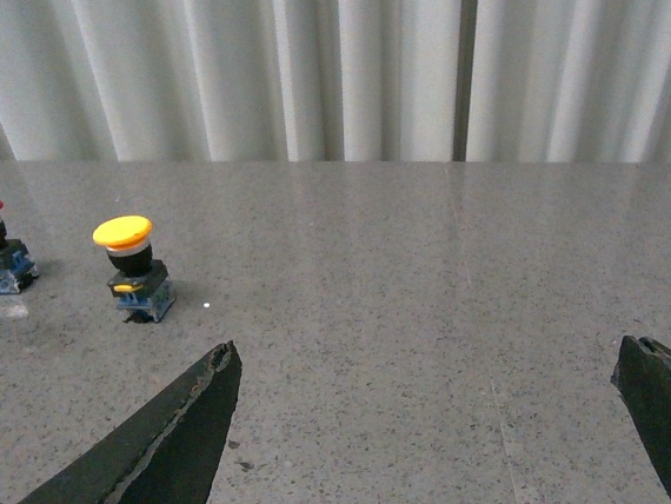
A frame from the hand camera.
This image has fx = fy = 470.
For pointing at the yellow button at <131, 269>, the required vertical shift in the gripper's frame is down.
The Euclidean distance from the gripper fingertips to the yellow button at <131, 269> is 30.3 cm.
